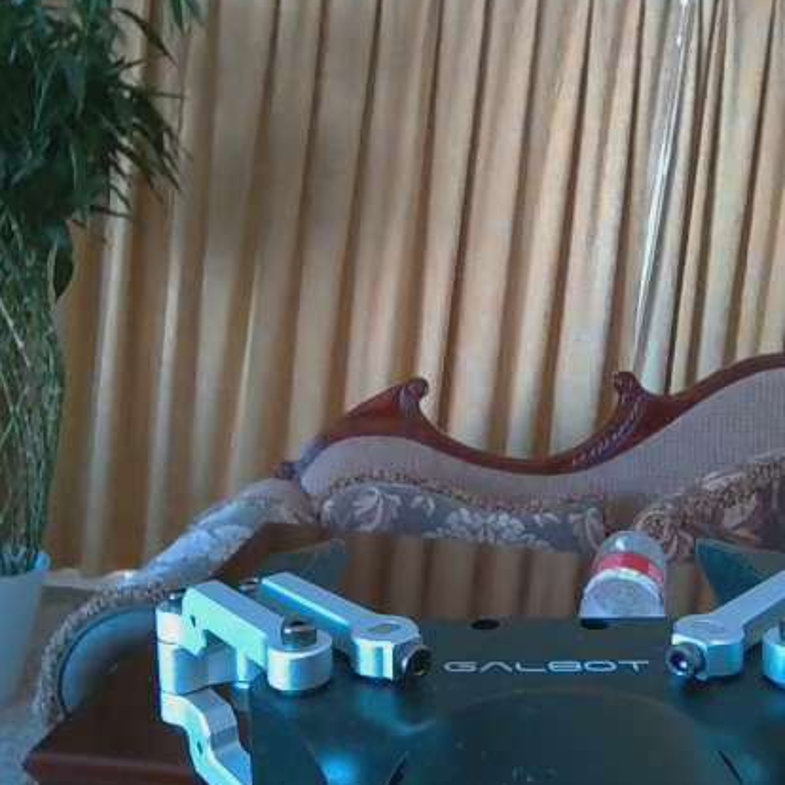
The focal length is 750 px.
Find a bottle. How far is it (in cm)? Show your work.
Pixel: (626, 584)
Edges: (590, 574), (666, 574)
Apparent size = 666 - 590 = 76 px
True size ≈ 6.3 cm
Distance from the camera = focal length × true size / apparent size = 750 × 6.3 / 76 = 62.2 cm
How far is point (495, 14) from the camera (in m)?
2.442
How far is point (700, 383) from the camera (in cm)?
204.1
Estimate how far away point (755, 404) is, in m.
1.990
